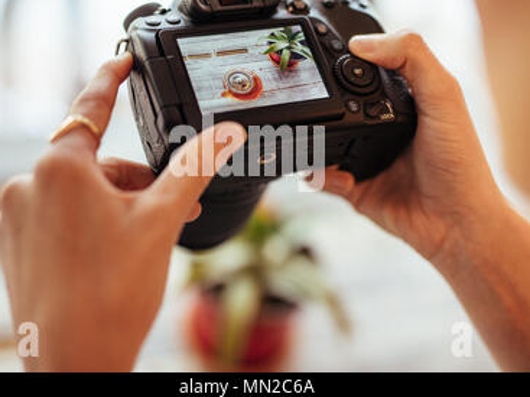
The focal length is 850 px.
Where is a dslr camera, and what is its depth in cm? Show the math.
Pixel: (263, 87)
Edges: (122, 41), (413, 127)
Size in pixels = √((413 − 122)² + (127 − 41)²) = 303 px
True size ≈ 14.4 cm
Depth = focal length × true size / size in pixels = 850 × 14.4 / 303 = 40.4 cm
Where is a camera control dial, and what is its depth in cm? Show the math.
Pixel: (355, 74)
Edges: (337, 61), (374, 88)
Size in pixels = √((374 − 337)² + (88 − 61)²) = 46 px
True size ≈ 2.2 cm
Depth = focal length × true size / size in pixels = 850 × 2.2 / 46 = 40.7 cm
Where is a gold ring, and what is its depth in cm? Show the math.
Pixel: (74, 124)
Edges: (51, 136), (97, 126)
Size in pixels = √((97 − 51)² + (136 − 126)²) = 47 px
True size ≈ 2.0 cm
Depth = focal length × true size / size in pixels = 850 × 2.0 / 47 = 36.2 cm
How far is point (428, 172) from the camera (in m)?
0.439
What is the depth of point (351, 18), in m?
0.434
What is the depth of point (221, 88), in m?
0.383
